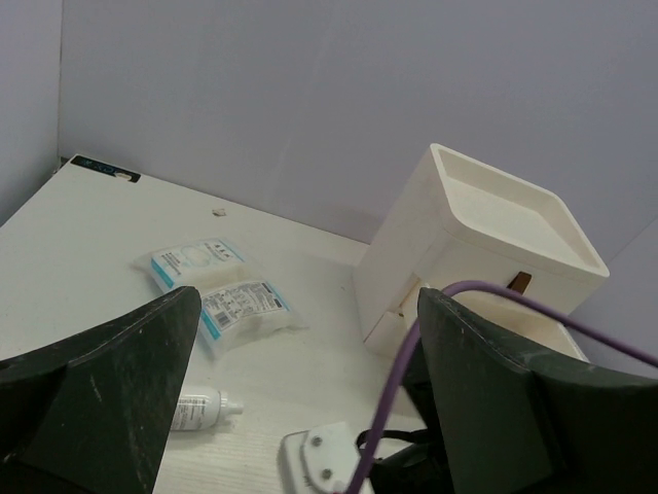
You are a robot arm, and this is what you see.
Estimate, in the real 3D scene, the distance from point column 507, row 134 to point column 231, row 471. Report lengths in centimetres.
Approx. 71.2 cm
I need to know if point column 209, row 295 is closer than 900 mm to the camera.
Yes
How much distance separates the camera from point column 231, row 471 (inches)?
Approx. 16.0 in
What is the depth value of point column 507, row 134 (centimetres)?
Approx. 75.0 cm
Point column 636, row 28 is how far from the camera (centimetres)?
Approx. 65.5 cm
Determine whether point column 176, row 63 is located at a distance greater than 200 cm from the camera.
No
